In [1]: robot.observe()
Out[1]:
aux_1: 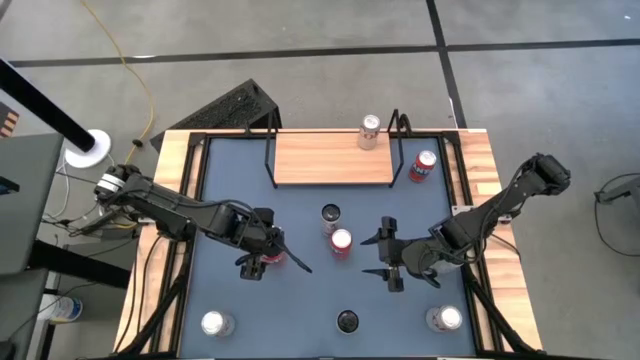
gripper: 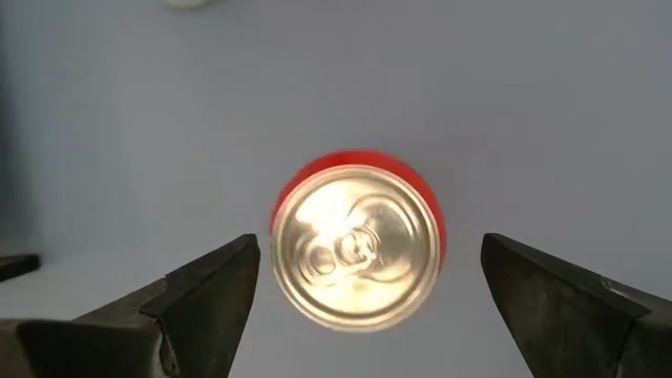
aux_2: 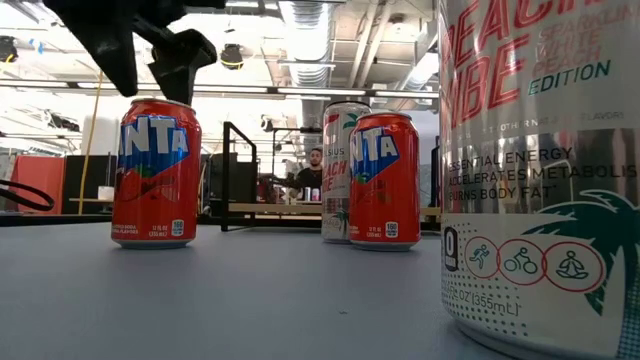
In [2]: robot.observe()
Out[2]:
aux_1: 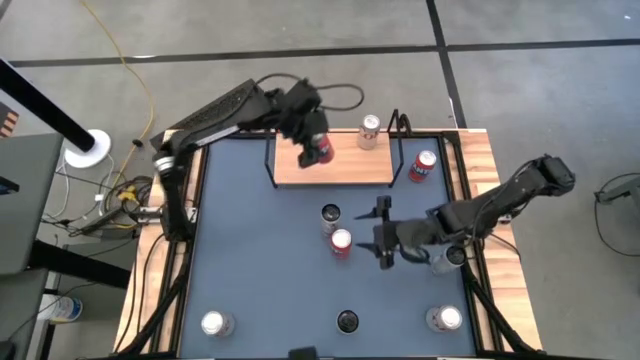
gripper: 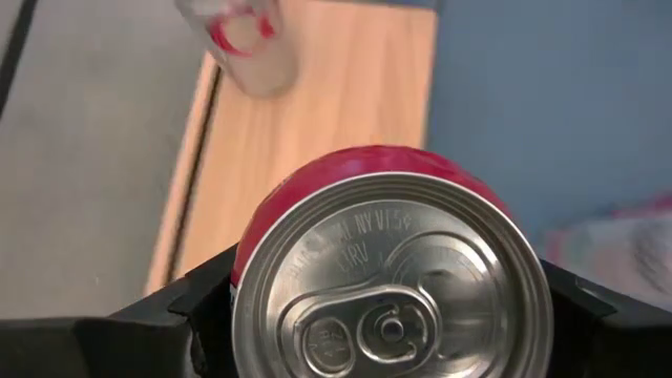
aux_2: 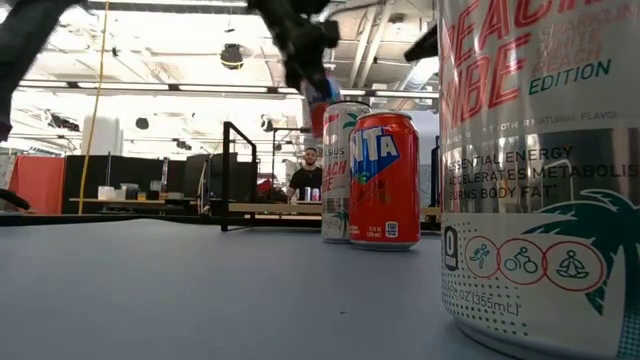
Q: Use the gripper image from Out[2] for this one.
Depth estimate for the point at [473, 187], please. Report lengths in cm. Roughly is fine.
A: 7
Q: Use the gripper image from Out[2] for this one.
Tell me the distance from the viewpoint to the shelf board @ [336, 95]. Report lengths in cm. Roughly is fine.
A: 33
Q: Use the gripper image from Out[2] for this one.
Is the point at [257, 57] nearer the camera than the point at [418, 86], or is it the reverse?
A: point at [257, 57]
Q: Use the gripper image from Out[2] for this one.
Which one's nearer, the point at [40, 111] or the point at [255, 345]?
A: point at [255, 345]
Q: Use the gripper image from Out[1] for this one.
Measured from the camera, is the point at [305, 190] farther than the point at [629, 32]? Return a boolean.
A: false
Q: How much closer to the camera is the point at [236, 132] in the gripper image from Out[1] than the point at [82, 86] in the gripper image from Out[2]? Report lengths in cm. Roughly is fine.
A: 120
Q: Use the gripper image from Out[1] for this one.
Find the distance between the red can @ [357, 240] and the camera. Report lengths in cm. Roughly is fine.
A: 12
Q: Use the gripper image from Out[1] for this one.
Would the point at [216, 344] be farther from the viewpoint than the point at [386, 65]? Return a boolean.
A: false
